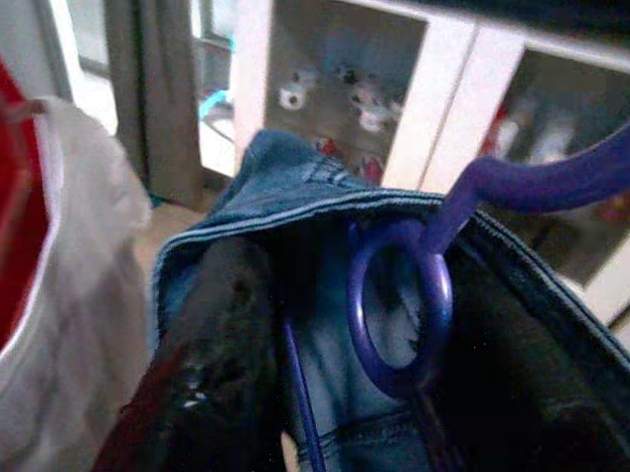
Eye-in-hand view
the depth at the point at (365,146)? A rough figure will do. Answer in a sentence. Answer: The camera is 735 millimetres from the point at (365,146).
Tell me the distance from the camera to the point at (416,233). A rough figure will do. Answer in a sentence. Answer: It's about 75 millimetres away.
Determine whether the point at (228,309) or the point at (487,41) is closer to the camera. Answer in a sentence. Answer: It looks like the point at (228,309) is nearer.
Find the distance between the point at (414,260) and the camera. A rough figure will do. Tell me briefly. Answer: Looks like 74 millimetres.
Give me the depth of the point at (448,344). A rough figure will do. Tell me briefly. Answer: 69 millimetres or so.
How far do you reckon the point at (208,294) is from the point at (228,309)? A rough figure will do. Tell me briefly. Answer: Straight line: 4 millimetres.
